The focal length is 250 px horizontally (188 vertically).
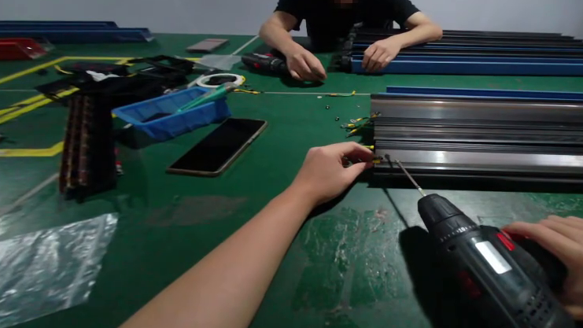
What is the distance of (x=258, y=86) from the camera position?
665 millimetres

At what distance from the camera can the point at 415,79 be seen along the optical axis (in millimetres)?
607

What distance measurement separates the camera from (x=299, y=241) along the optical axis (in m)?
0.319

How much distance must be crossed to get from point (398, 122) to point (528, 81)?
517 millimetres

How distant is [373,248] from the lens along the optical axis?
287mm

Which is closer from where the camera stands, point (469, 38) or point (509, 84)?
point (509, 84)

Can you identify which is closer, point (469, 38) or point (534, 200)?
point (534, 200)

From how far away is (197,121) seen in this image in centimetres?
53.5

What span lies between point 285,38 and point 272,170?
20.90 inches

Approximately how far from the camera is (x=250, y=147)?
46.9 cm

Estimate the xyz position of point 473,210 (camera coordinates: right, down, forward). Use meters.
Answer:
(0.228, 0.085, 0.283)

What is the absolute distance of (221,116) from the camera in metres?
0.560

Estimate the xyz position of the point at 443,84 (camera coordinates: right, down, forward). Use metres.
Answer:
(0.391, -0.283, 0.573)

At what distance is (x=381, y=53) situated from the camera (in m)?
0.607

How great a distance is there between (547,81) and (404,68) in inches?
16.83

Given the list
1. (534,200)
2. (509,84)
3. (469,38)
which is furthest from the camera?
(469,38)

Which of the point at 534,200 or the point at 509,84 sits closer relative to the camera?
the point at 534,200

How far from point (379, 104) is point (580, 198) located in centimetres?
36.8

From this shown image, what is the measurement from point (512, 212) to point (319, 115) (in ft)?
1.328

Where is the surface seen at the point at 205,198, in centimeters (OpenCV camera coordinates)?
(-10.3, 5.7, 40.2)

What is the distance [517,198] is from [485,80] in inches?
20.01

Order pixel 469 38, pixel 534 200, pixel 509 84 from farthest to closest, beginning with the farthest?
pixel 469 38 > pixel 509 84 > pixel 534 200

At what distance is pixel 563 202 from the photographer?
0.831 feet
